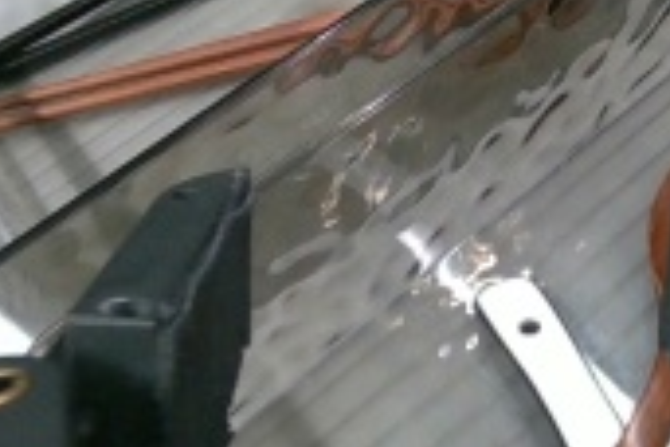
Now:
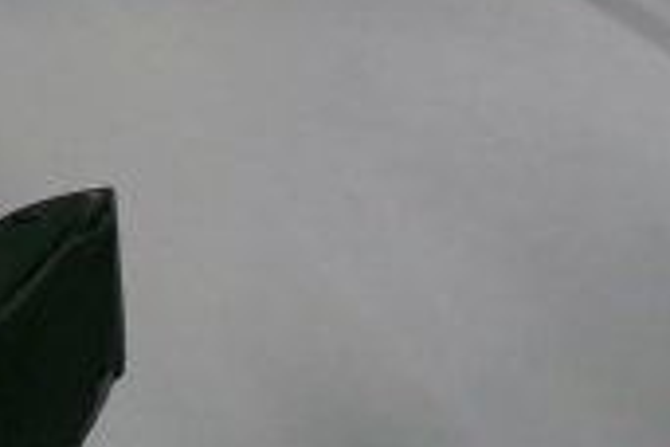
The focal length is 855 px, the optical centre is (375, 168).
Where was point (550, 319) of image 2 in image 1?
out of view
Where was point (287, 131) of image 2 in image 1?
out of view
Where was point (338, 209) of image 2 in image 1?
out of view
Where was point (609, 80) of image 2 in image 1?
out of view
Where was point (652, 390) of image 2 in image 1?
out of view
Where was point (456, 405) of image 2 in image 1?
out of view
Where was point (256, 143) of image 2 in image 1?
out of view
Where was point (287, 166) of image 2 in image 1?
out of view
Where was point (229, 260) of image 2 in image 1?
out of view
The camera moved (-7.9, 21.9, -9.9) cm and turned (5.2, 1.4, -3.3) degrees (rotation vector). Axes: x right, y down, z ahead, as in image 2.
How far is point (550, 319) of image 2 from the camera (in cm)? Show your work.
Same point in image 1: out of view, so can't triangulate
Depth by eye ≈ 17.0 cm
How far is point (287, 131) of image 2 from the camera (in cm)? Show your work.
Same point in image 1: out of view, so can't triangulate
Depth by eye ≈ 21.5 cm
